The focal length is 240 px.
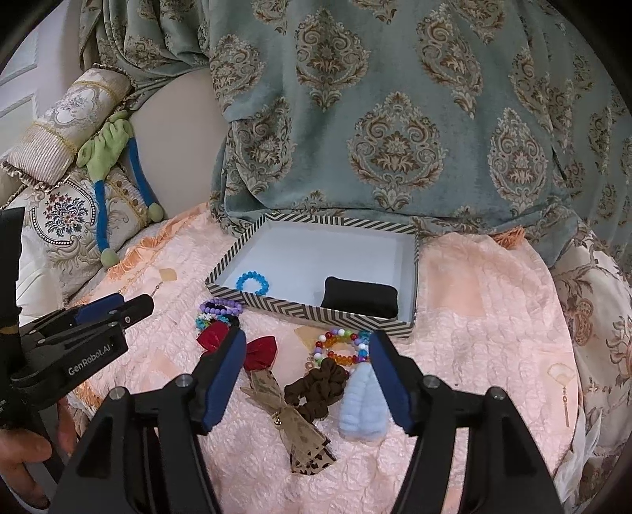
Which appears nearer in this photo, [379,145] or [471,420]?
[471,420]

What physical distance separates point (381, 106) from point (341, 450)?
582 mm

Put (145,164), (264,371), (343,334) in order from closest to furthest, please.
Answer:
(264,371), (343,334), (145,164)

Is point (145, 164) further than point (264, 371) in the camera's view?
Yes

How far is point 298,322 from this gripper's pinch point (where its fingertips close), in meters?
0.213

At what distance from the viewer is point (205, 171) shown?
662 mm

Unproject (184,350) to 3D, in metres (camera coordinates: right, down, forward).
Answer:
(-0.177, 0.118, 0.311)

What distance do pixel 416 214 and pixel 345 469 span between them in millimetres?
461

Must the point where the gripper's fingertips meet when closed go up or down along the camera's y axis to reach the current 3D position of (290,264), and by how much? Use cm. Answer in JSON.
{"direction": "up", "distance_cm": 4.7}

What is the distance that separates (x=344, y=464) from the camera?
176 millimetres

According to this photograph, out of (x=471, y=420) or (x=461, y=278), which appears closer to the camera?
(x=471, y=420)

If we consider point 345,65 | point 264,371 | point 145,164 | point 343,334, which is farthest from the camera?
point 145,164

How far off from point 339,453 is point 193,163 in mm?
802

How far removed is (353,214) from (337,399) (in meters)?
0.368

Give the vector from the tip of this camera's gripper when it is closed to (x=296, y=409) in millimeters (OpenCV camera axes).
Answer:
(-10, 103, 84)

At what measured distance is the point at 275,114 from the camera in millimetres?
494

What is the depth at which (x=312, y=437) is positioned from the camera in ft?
0.600

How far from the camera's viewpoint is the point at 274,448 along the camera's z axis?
19.9 cm

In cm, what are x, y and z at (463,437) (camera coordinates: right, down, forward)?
(16.7, 17.8, 16.8)

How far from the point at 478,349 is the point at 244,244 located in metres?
0.446

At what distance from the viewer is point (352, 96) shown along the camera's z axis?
421mm

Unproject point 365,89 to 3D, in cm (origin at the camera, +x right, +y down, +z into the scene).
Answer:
(13.1, -39.0, 40.6)

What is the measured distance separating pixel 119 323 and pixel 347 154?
49.5 centimetres

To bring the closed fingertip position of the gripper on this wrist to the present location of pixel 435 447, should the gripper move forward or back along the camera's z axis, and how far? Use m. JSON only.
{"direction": "back", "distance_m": 0.085}

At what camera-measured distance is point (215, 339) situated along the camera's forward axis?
294mm

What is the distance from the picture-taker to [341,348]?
0.295 meters

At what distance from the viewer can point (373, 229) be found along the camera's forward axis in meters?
0.453
